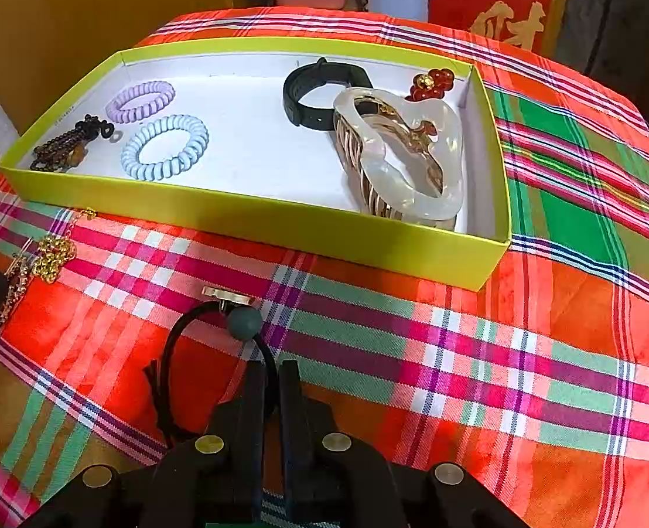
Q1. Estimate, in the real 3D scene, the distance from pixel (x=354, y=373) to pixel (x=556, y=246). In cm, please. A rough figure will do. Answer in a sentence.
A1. The distance from pixel (x=354, y=373) to pixel (x=556, y=246) is 12 cm.

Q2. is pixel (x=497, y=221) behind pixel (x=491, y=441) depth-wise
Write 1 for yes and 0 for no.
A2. 1

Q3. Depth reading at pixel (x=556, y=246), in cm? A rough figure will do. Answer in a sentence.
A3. Pixel (x=556, y=246) appears at a camera distance of 16 cm.

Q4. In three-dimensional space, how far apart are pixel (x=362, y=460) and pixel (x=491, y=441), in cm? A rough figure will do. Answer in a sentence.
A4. The distance from pixel (x=362, y=460) to pixel (x=491, y=441) is 7 cm.

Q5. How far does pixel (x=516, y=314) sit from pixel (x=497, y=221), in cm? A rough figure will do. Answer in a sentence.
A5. The segment joining pixel (x=497, y=221) and pixel (x=516, y=314) has a length of 4 cm.

